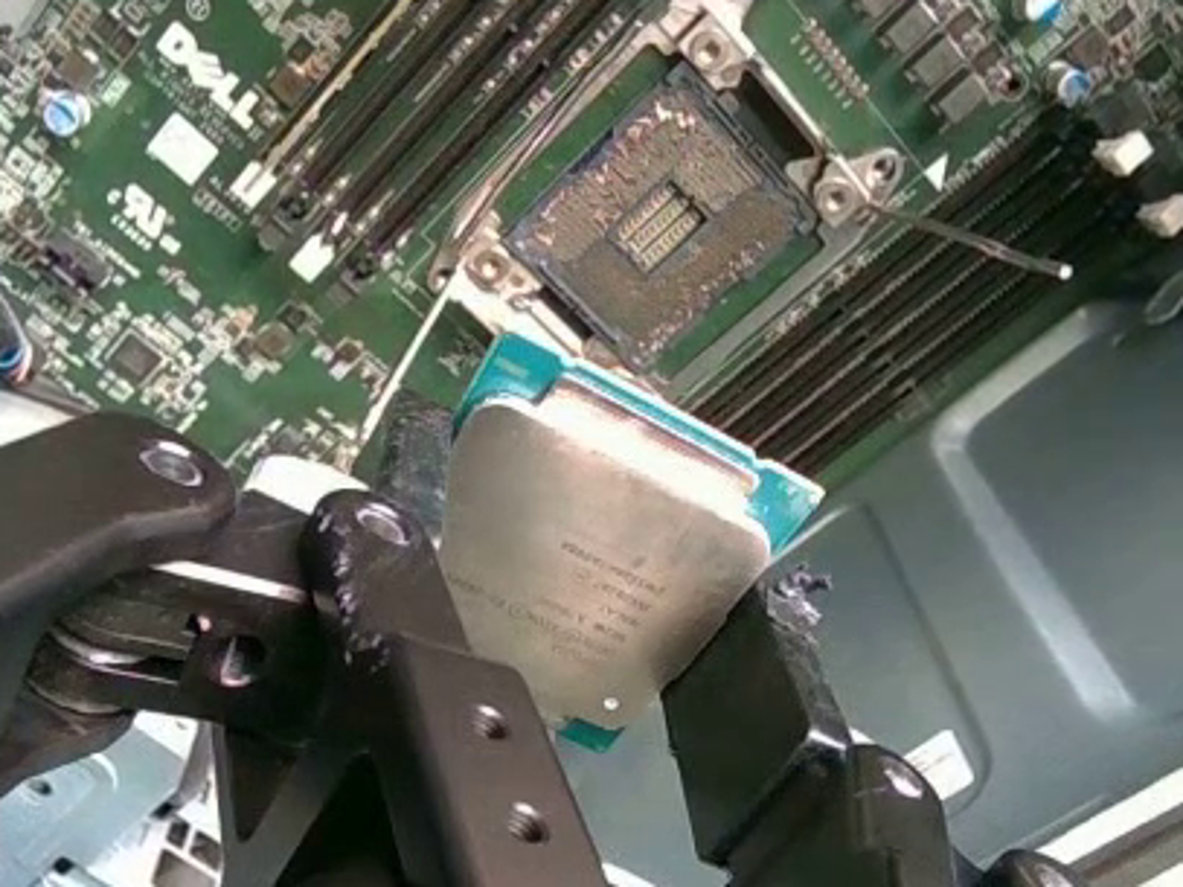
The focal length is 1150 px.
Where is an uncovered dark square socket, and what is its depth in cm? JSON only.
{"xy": [678, 210], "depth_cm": 27.9}
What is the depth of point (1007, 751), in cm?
22.7
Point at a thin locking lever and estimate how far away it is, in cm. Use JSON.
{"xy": [992, 245], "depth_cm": 28.4}
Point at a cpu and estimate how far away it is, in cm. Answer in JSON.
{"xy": [600, 574], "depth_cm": 14.3}
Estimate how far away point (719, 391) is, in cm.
30.8
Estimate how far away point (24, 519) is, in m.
0.089
